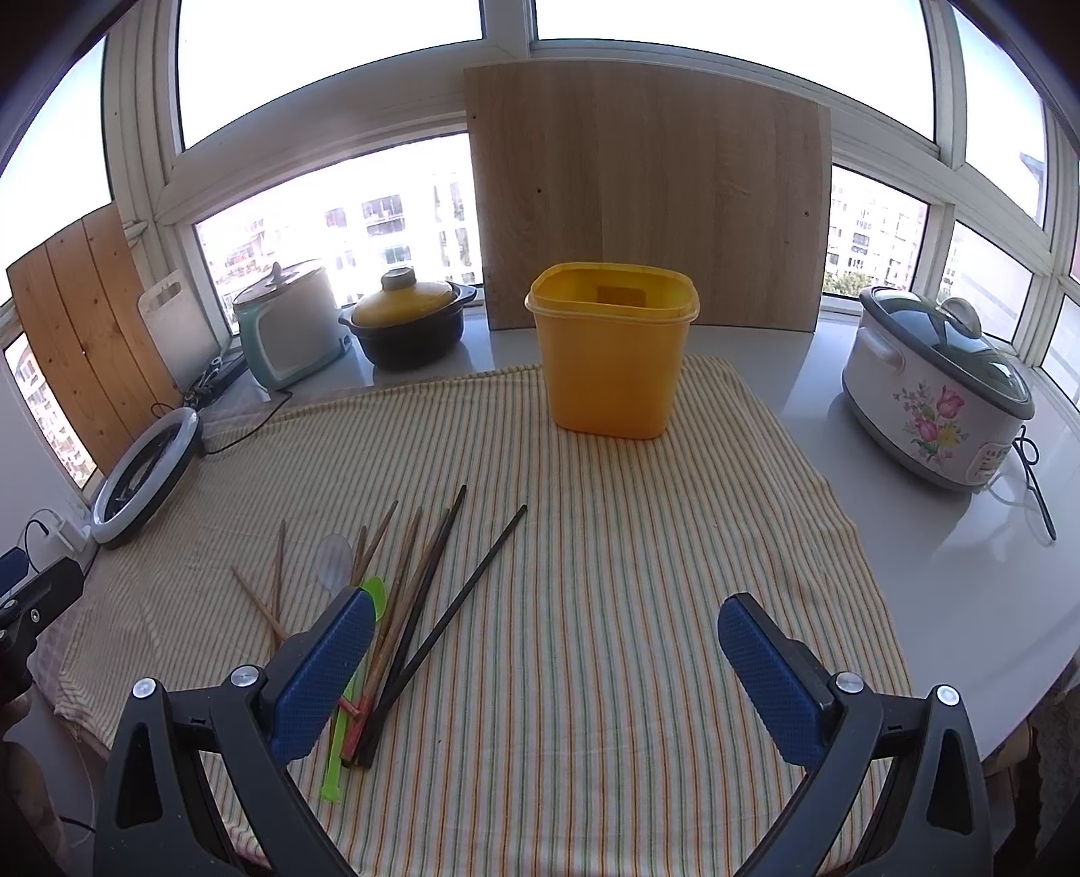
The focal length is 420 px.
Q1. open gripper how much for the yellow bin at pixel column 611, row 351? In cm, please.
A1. 11.9

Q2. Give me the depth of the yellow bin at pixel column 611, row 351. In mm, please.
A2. 312

